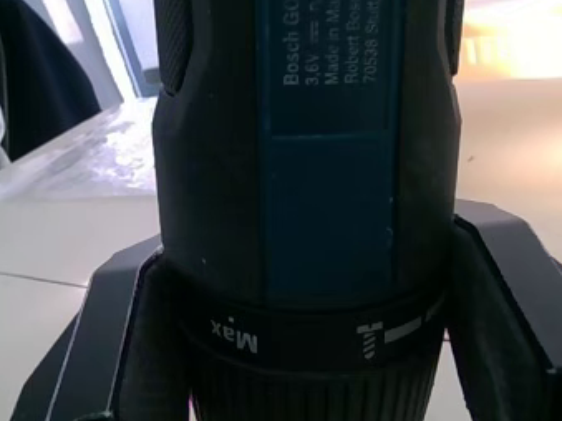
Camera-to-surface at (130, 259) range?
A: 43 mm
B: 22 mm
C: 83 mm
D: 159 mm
C

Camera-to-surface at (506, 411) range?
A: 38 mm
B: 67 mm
B

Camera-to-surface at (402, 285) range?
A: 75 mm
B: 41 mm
A

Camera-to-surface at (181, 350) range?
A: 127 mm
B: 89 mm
B

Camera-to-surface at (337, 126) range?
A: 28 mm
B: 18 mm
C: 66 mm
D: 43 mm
C

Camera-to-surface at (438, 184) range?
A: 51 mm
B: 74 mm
B

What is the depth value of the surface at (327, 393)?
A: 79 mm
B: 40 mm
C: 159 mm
A

